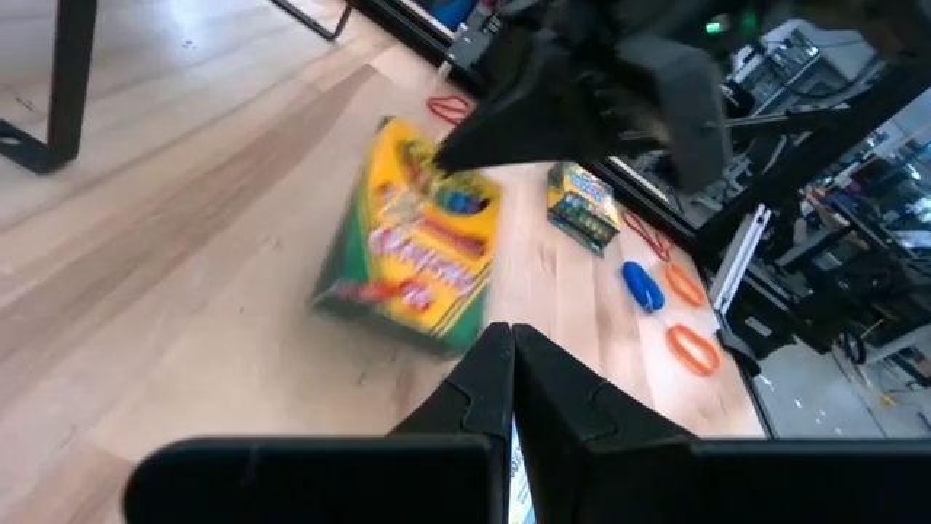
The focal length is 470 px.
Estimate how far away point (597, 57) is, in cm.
20.5
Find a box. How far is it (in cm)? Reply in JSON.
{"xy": [405, 275], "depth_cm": 19.9}
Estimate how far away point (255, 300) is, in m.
0.209
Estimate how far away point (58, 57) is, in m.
0.162
